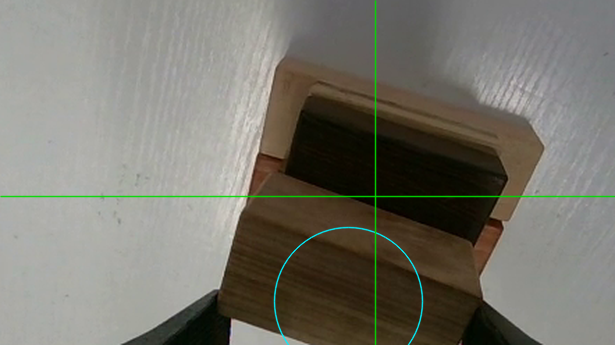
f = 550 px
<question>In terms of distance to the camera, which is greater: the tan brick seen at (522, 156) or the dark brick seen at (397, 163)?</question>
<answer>tan brick</answer>
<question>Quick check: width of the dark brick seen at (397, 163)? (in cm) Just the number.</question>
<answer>2.4</answer>
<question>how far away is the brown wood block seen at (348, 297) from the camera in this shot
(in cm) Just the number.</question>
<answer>13.1</answer>
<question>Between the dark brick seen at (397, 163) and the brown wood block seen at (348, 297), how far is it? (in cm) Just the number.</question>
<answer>4.0</answer>
